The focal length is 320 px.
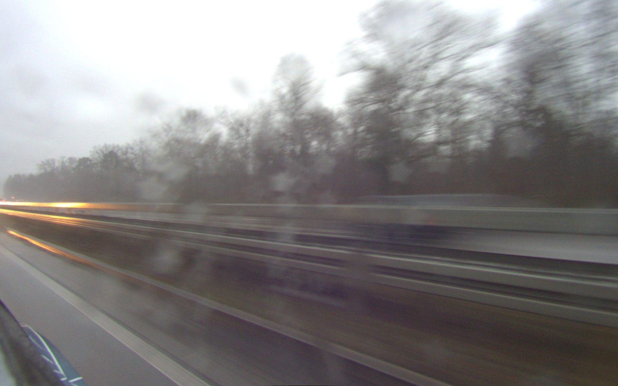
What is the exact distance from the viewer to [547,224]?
266cm

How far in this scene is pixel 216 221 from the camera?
5816 mm

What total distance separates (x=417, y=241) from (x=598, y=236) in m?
1.49

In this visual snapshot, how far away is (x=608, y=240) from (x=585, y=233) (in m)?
0.13

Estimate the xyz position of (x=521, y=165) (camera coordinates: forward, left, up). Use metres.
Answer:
(24.41, -16.49, 1.93)

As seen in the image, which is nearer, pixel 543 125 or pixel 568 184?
pixel 568 184

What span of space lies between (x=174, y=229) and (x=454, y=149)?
23.9 meters

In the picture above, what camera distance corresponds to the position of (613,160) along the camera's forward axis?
26.9 metres

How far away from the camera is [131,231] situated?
25.7 feet

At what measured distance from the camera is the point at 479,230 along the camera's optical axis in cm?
312

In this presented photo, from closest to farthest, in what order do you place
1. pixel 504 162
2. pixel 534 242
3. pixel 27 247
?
pixel 534 242 < pixel 27 247 < pixel 504 162

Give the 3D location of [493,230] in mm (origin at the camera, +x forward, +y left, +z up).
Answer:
(2924, -1723, -342)

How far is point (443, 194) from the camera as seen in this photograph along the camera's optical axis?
3277 millimetres

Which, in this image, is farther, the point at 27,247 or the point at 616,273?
the point at 27,247

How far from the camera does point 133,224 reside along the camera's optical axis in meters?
8.36

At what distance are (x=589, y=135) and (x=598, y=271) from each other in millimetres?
30547

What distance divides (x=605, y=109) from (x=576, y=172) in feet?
20.1

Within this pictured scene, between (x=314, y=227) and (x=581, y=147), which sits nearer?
(x=314, y=227)

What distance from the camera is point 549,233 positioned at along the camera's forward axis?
8.62ft

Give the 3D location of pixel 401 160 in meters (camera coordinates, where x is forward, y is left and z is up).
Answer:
(32.64, -9.91, 3.12)

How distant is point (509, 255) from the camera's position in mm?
3360

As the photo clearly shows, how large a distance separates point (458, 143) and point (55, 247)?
80.8 ft

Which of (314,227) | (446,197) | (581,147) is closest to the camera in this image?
(446,197)
